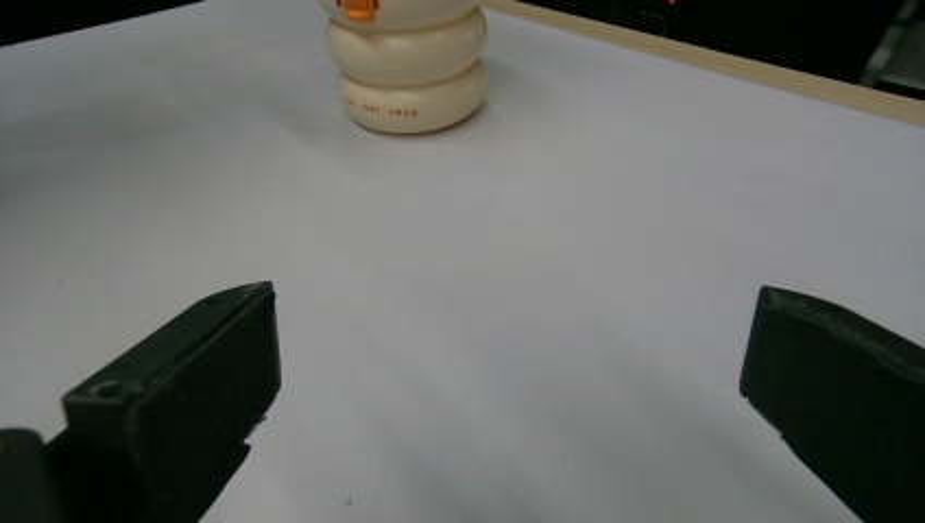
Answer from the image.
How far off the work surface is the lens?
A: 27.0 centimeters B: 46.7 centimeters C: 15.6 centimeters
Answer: C: 15.6 centimeters
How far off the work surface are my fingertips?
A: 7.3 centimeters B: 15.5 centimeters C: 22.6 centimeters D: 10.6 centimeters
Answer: A: 7.3 centimeters
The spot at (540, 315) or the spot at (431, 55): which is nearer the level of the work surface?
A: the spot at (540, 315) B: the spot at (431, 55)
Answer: A: the spot at (540, 315)
